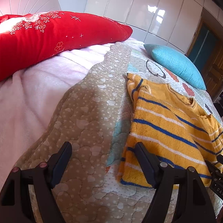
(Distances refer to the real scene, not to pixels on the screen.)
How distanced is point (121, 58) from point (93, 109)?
0.991 ft

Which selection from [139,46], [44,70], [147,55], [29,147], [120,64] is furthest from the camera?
[139,46]

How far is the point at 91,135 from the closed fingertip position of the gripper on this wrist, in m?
0.022

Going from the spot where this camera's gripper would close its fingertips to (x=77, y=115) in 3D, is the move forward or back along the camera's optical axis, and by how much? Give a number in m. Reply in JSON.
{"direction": "forward", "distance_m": 0.025}

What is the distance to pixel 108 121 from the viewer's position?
0.546 feet

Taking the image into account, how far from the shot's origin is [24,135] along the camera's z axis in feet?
0.341

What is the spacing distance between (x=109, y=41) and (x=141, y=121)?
54.7 centimetres

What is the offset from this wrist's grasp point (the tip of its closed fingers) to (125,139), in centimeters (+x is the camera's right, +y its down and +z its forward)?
(3.2, 0.3, 2.6)

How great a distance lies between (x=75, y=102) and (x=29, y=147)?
0.100m

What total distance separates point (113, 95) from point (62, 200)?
0.194 m

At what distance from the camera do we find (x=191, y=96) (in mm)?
394

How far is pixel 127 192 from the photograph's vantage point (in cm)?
10.1

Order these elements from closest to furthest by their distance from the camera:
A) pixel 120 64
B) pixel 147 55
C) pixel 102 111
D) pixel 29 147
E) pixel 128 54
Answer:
pixel 29 147 < pixel 102 111 < pixel 120 64 < pixel 128 54 < pixel 147 55

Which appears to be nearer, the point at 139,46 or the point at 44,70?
the point at 44,70

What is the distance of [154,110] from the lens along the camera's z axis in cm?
15.1

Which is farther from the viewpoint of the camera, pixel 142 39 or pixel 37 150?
pixel 142 39

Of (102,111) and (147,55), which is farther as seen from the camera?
(147,55)

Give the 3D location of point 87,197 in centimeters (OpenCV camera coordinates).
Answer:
(-2.4, 9.3, 8.4)

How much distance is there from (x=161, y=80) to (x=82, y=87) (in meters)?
0.334

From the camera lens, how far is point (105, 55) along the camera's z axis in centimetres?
35.9

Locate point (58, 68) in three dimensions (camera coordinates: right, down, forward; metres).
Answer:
(-0.138, -0.115, 0.239)

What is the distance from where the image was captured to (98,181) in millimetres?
102

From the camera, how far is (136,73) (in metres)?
0.337

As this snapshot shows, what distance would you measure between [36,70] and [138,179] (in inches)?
12.15

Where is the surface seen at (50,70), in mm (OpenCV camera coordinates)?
(-154, -106, 223)

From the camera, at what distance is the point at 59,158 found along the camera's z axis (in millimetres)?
76

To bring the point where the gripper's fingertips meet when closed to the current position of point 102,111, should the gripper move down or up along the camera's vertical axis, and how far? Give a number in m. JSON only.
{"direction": "up", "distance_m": 0.039}
